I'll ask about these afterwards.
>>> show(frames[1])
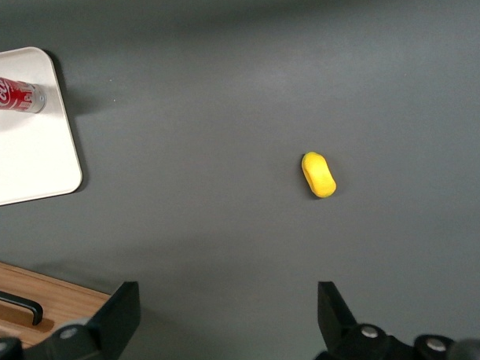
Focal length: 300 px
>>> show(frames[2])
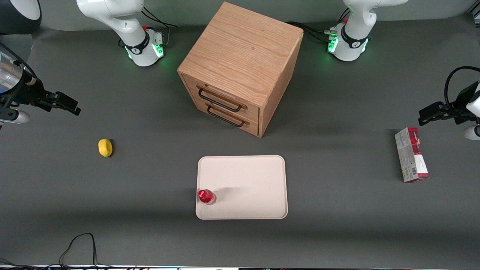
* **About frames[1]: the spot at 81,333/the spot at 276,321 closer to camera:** The spot at 81,333
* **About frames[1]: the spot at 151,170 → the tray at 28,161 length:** 232 millimeters
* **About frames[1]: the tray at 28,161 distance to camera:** 570 millimeters
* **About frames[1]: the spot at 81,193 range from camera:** 579 millimeters
